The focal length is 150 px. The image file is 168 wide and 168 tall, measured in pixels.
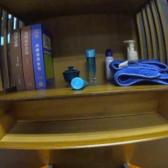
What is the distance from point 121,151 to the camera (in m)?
0.116

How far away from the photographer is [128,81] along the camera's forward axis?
0.386 meters

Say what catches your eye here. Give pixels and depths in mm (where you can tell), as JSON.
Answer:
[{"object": "wooden cabinet", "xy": [83, 42], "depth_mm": 654}, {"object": "folded blue towel", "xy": [142, 72], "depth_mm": 365}, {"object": "drawer", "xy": [88, 142]}]

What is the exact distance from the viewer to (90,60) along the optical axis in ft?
1.863

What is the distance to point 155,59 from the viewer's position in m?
0.478

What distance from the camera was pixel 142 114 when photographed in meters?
0.446

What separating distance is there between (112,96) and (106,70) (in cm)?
16.5

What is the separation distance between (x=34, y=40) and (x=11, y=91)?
0.219 meters

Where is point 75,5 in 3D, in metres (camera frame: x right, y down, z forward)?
(-0.036, -0.372, 0.531)

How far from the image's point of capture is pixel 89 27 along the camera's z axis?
0.646m

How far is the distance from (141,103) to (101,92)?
0.639 ft

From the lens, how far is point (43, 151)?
0.115 metres

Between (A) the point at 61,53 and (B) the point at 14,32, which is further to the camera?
(A) the point at 61,53

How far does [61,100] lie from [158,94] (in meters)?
0.308

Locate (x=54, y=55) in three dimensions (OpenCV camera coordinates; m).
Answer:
(-0.131, -0.153, 0.663)

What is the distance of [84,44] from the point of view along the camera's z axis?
65.5 centimetres

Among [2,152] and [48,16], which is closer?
[2,152]

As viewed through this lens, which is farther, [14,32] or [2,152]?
[14,32]
